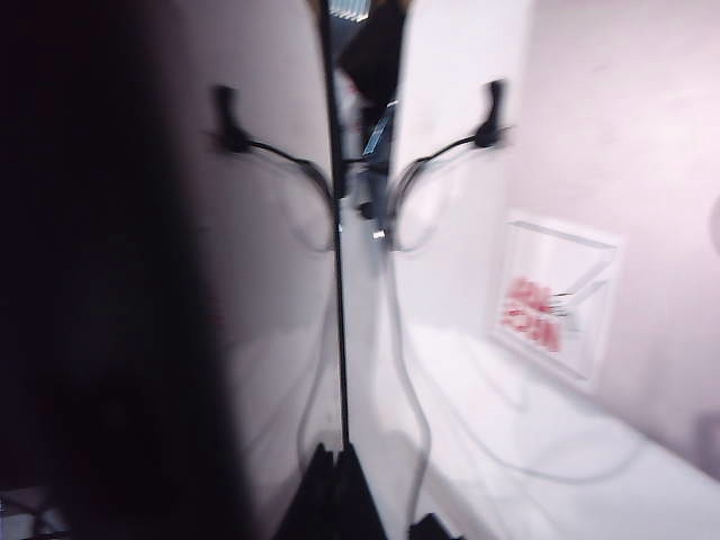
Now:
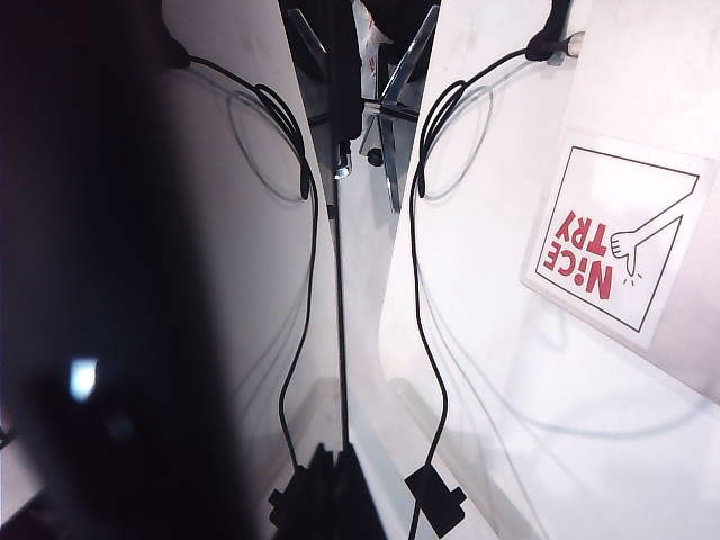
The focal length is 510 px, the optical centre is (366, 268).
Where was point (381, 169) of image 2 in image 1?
[373, 222]
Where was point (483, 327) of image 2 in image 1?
[462, 381]
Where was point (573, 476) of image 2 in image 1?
[550, 515]
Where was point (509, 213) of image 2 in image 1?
[473, 276]
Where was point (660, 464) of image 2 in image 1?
[618, 498]
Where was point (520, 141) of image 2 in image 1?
[476, 213]
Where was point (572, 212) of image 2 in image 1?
[521, 277]
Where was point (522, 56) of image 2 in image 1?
[470, 143]
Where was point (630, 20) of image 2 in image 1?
[549, 118]
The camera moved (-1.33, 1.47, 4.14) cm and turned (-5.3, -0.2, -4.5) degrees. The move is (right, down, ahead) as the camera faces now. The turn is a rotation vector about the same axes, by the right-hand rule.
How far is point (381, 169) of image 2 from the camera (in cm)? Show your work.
In image 1: (373, 222)
Lens distortion: small
Without the rotation = (373, 222) rotated by (5.3, 0.2, 4.5) degrees = (380, 175)
Disparity in y = 175 - 169 = 6 px, too small to triangulate
Depth by eye ~ 220.0 cm
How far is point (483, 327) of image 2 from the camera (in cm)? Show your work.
In image 1: (462, 381)
Lens distortion: small
Without the rotation = (462, 381) rotated by (5.3, 0.2, 4.5) degrees = (455, 340)
Disparity in x = 455 - 483 = -28 px
Pixels from centre = 455 - 366 = 89 px
Depth = (focal length * move right - pixels from centre * move ahead) / disparity = (510 * (-1.33) - 89 * 4.14) / (-28) = (-678.3 - 368.46) / (-28) = -1046.76 / (-28) = 37.4 cm
